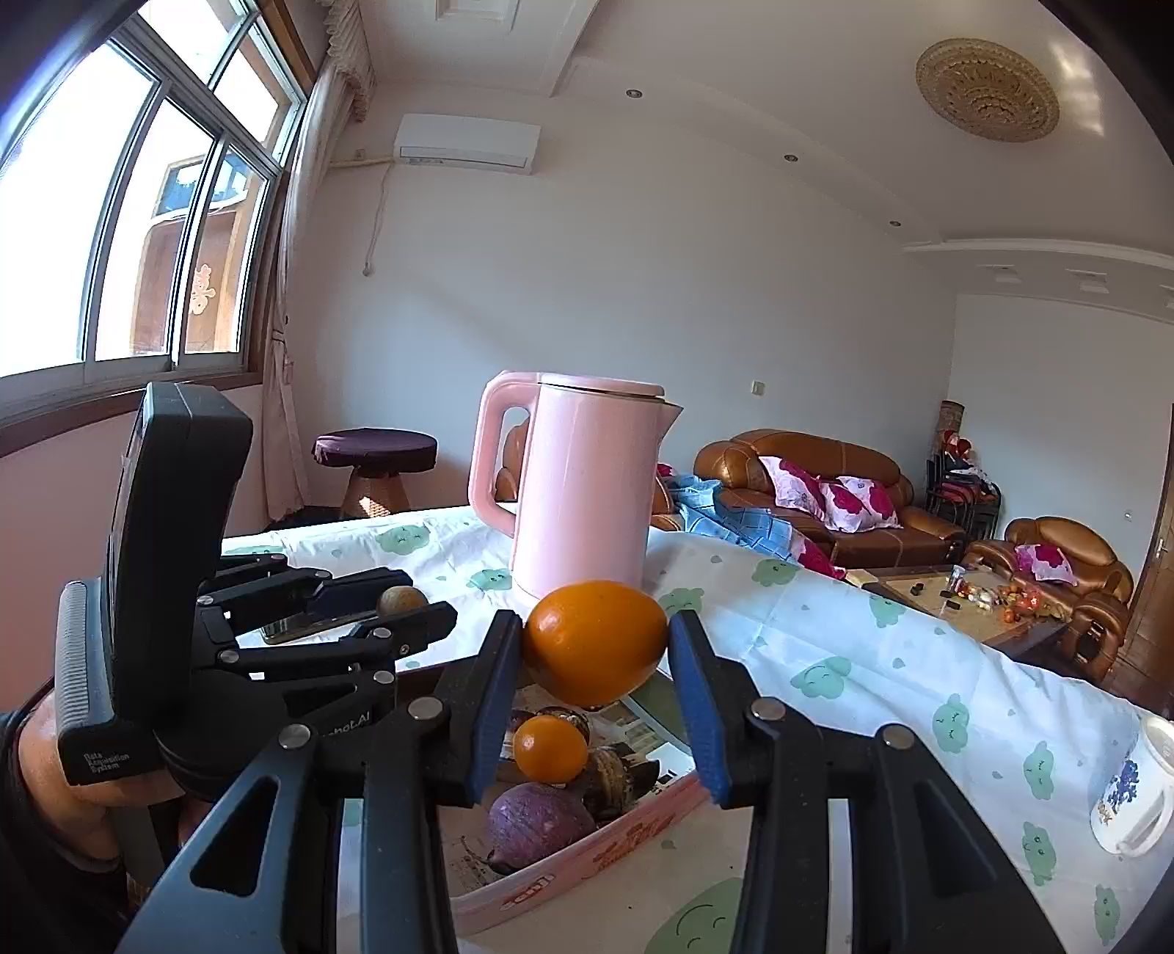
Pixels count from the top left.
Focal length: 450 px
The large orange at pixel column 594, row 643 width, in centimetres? About 3.5 cm across.
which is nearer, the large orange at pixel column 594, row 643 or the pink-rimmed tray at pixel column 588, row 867 The large orange, I think.
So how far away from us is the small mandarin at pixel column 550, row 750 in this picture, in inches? I'd estimate 7.5 in.
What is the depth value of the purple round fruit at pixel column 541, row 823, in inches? I'd estimate 6.2 in.
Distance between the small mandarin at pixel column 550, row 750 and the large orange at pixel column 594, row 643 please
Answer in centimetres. Somewhere around 11.8 cm.
